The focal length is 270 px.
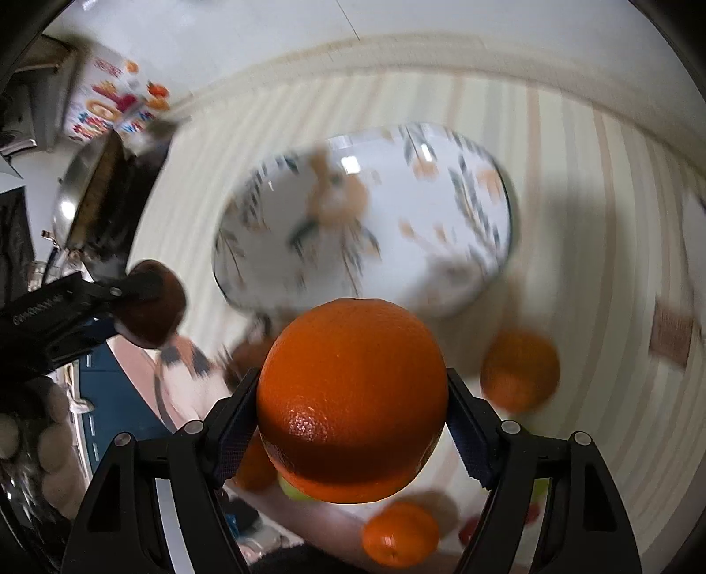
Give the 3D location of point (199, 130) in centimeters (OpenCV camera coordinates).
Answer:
(-28.1, -31.3, 37.5)

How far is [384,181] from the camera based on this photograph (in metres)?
0.209

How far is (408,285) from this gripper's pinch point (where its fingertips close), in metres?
0.085

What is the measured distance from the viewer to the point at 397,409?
2.90 inches

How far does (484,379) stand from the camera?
153 mm

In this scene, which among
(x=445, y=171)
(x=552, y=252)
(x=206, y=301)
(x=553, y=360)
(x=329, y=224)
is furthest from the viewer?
(x=206, y=301)

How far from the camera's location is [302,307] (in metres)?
0.210

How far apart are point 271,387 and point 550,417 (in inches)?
7.38

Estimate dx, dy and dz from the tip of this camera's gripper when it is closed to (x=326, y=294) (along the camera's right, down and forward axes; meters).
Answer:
(-0.020, -0.041, 0.085)

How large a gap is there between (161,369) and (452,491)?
1.268 feet

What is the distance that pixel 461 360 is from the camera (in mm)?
177

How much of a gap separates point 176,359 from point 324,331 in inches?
12.46

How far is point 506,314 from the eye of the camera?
16.9 centimetres

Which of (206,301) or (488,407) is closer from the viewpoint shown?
(488,407)

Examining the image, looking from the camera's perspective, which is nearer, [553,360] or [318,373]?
[318,373]

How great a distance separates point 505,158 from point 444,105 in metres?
0.086

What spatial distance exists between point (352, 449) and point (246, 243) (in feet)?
0.776

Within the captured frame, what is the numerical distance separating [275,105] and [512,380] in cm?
40.8

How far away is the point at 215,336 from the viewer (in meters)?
0.272

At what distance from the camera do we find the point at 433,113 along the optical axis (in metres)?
0.209

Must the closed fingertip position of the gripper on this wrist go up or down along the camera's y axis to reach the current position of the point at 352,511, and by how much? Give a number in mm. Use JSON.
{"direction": "down", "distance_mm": 149}

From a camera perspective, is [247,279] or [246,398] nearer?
[246,398]

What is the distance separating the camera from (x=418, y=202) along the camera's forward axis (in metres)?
0.197

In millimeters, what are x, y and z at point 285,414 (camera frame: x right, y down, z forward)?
(-20, 35, 76)

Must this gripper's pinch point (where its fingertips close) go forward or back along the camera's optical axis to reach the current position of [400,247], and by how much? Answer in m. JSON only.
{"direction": "forward", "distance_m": 0.068}

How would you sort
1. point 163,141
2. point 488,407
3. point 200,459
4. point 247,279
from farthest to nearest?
1. point 163,141
2. point 247,279
3. point 488,407
4. point 200,459

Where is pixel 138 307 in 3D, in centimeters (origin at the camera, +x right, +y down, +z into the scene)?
(-13.1, 0.5, 13.0)
